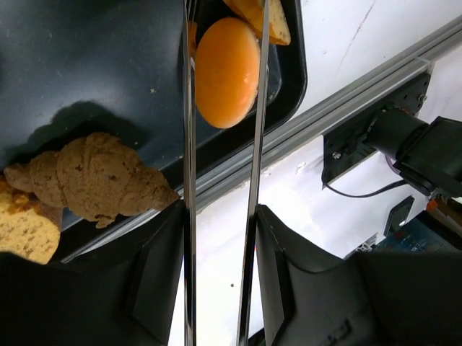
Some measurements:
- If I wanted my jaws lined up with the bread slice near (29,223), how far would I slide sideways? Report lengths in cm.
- 15.0 centimetres to the left
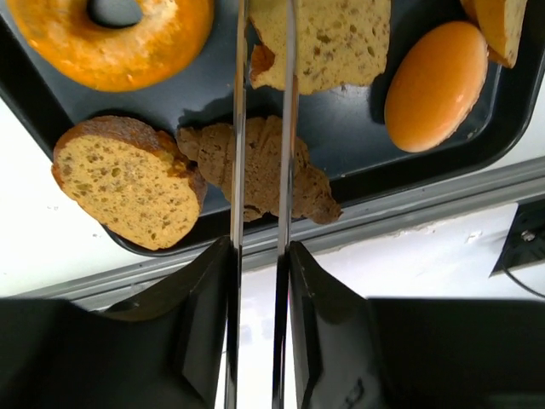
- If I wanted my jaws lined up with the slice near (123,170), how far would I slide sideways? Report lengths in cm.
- 9.3 centimetres to the left
